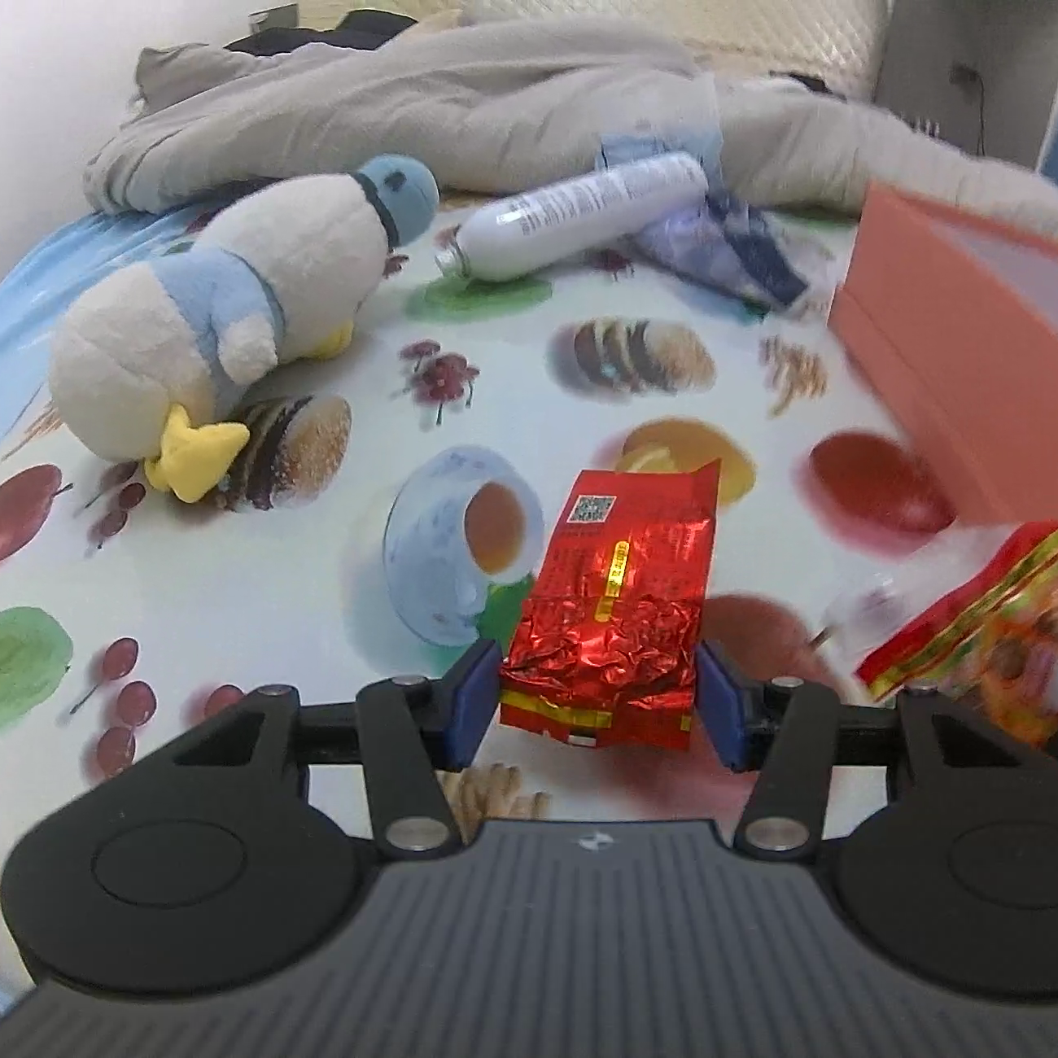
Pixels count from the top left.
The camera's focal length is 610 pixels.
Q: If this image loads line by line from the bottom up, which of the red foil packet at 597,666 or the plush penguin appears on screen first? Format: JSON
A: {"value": "the red foil packet"}
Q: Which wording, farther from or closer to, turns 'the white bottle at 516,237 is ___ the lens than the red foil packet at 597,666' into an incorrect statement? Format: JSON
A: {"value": "closer to"}
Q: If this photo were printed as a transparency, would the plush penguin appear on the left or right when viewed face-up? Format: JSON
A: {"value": "left"}
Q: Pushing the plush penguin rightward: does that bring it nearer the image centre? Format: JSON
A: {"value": "yes"}
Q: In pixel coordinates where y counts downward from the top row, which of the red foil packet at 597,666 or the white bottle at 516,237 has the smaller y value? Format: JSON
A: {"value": "the white bottle"}
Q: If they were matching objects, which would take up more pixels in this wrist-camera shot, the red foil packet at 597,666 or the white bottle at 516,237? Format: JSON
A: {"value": "the red foil packet"}
